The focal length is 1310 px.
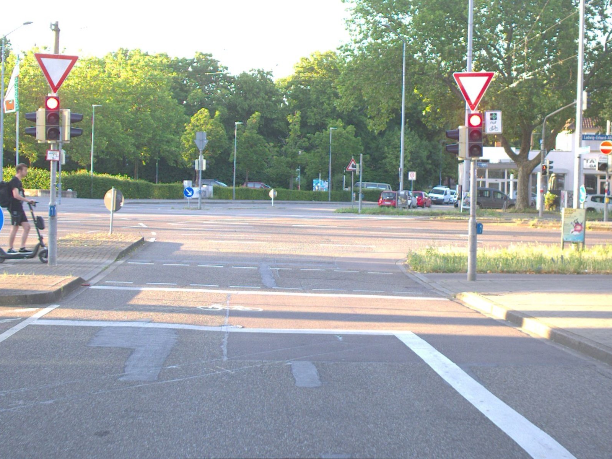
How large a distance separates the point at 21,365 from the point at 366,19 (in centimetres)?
6933

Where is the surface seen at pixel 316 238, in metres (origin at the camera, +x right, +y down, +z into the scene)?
(0.29, 0.27, 38.01)

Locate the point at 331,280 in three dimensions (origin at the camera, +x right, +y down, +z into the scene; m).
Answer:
(0.47, 0.92, 24.05)

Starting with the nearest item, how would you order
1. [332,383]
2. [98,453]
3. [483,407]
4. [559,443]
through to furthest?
1. [98,453]
2. [559,443]
3. [483,407]
4. [332,383]

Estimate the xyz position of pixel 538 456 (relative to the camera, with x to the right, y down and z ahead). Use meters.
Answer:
(1.42, 1.37, 8.01)

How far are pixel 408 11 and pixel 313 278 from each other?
54.0 metres

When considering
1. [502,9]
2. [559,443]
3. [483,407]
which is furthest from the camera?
[502,9]

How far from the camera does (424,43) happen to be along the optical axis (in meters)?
74.1

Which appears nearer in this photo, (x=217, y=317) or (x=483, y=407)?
(x=483, y=407)

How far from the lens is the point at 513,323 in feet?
56.0

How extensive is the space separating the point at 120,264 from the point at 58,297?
8.00m

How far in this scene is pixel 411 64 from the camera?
76.8 metres

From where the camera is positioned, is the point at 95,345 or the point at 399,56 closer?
the point at 95,345

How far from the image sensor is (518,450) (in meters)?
8.10

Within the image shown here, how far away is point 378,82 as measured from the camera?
79.2 metres

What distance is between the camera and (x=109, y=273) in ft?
77.1

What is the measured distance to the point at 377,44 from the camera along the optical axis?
79.7 meters

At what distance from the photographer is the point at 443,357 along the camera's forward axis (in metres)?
13.0

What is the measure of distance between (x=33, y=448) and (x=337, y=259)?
2261cm

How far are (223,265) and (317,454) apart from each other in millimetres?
18661

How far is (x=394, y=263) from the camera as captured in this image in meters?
29.6

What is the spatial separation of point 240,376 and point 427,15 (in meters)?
65.6
